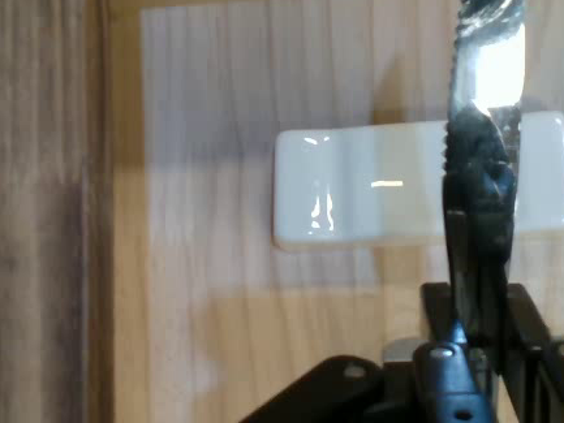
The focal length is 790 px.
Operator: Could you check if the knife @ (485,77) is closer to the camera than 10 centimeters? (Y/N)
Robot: N
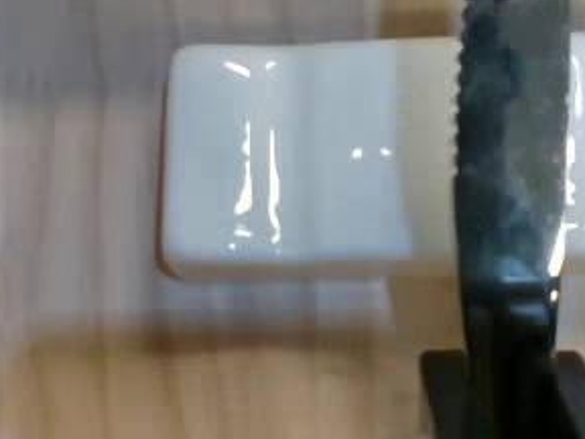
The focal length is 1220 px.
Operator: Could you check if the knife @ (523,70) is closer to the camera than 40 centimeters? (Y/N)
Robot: Y
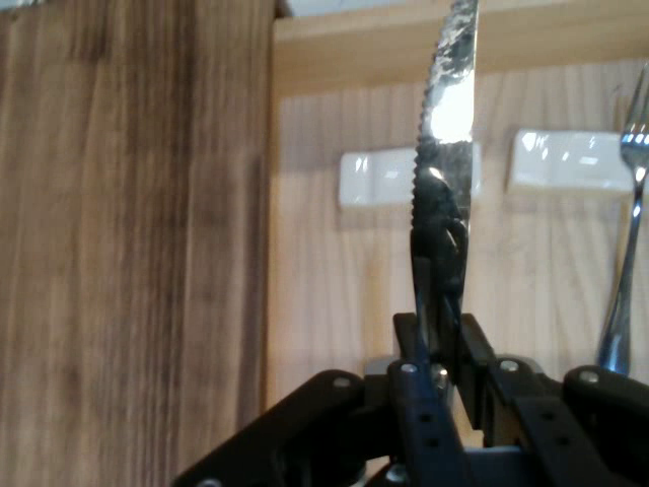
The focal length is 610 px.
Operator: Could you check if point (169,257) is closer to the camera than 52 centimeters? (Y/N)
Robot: Y
